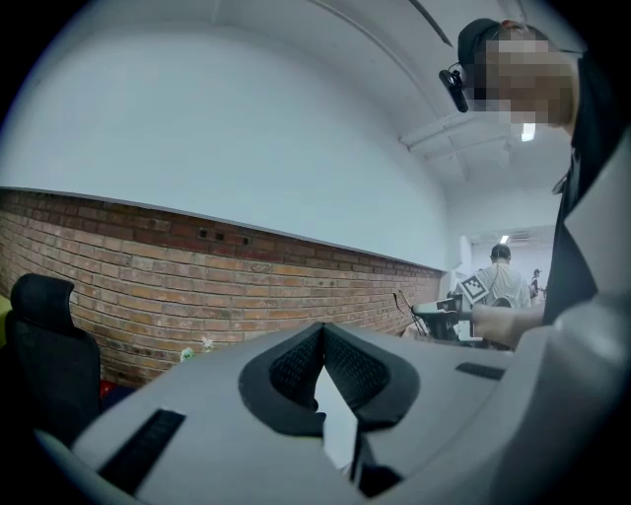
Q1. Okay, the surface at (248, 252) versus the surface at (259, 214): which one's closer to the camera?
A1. The surface at (259, 214)

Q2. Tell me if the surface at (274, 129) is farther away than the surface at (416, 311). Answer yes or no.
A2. Yes

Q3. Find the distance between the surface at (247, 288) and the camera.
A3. 66.5 centimeters

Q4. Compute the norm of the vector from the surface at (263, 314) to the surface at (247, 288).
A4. 15.6 centimeters

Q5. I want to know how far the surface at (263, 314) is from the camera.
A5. 69.5 centimeters

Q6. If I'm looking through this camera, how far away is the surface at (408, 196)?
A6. 129.7 centimeters

